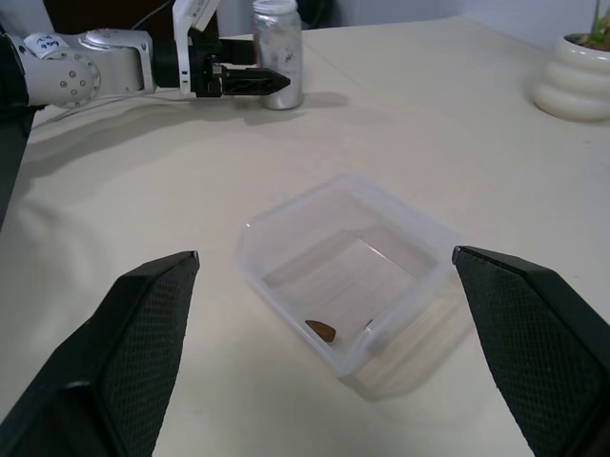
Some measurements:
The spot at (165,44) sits thirty-seven centimetres from the camera.
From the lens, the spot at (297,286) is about twenty-five centimetres away.
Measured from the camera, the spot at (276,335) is twenty-three centimetres away.
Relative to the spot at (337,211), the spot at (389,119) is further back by thirteen centimetres.
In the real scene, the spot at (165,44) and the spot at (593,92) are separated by forty-seven centimetres, point to point.
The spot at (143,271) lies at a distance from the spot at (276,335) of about sixteen centimetres.
